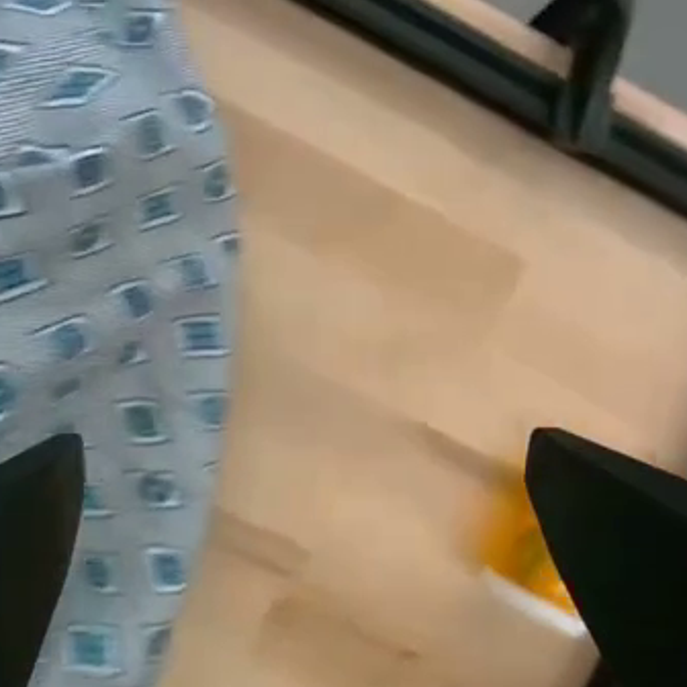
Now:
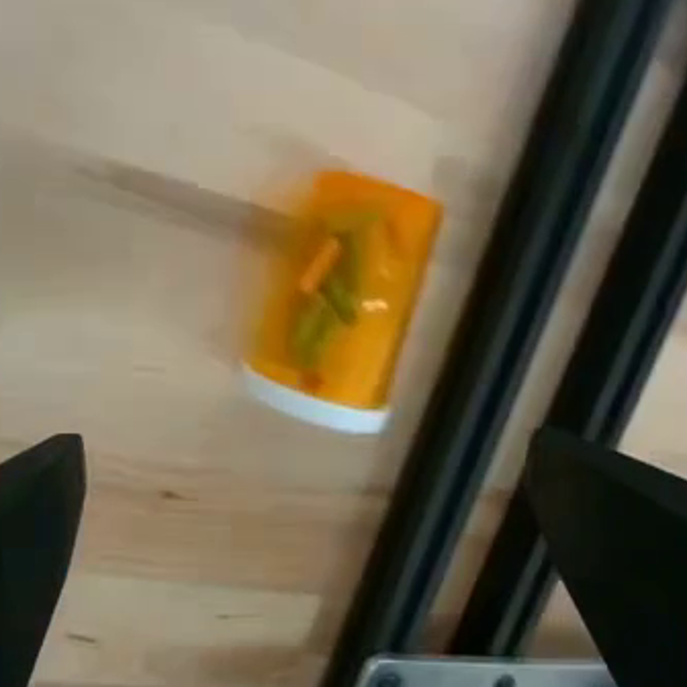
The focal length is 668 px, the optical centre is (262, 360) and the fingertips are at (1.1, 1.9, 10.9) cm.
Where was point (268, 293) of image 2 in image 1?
[501, 522]
